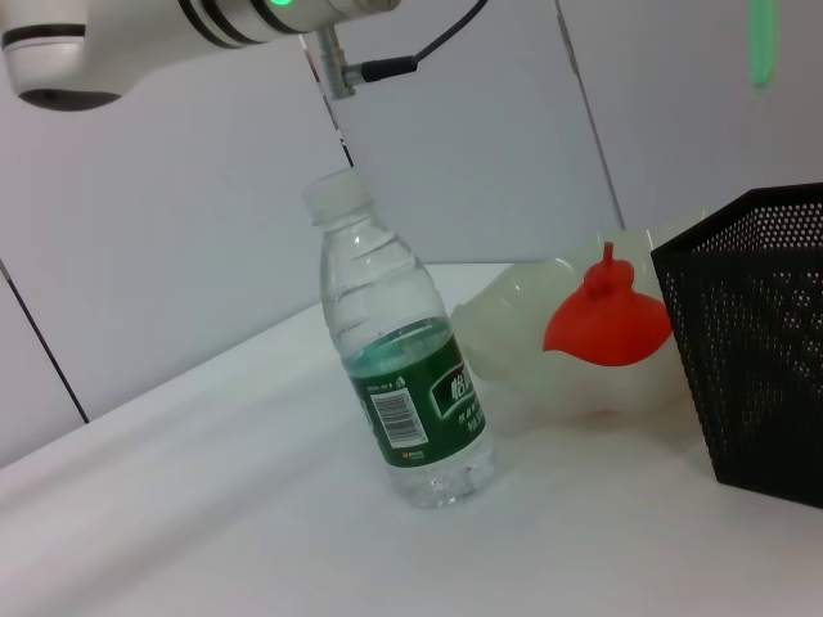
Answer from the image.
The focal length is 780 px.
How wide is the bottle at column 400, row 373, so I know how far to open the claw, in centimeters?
Approximately 5.8 cm.
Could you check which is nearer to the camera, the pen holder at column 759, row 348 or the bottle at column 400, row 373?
It's the pen holder.
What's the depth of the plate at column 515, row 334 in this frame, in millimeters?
It's 522 mm away.
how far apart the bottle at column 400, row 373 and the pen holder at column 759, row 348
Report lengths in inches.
roughly 6.5 in
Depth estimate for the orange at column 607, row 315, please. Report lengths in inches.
16.9 in or so.
